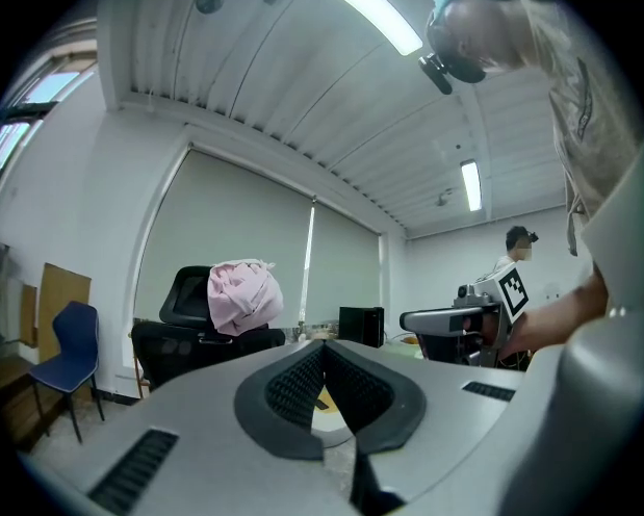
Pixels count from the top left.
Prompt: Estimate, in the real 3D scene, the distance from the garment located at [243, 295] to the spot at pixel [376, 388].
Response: 36 centimetres

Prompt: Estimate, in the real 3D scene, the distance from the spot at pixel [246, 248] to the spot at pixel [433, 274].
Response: 363 centimetres

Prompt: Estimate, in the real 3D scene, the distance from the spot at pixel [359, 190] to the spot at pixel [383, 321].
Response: 210 centimetres

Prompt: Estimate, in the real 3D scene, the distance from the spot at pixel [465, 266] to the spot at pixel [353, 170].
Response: 293 centimetres

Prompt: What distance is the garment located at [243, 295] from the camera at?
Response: 35 centimetres

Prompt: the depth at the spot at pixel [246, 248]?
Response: 160 centimetres

